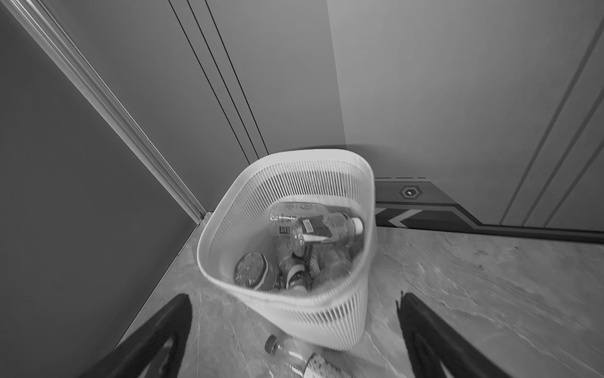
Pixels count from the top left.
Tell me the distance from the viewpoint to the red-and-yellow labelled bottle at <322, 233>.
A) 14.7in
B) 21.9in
A
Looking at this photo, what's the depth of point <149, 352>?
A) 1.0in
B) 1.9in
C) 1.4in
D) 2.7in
D
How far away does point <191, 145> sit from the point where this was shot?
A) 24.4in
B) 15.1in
A
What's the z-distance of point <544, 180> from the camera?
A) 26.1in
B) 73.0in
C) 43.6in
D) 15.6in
D
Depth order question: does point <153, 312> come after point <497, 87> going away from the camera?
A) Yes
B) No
A
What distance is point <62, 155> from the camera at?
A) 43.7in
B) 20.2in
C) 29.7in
B
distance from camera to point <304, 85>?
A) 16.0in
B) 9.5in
A
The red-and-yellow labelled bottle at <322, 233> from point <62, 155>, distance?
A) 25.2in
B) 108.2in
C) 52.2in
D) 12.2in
A
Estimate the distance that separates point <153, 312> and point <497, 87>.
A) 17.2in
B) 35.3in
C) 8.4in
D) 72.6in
B
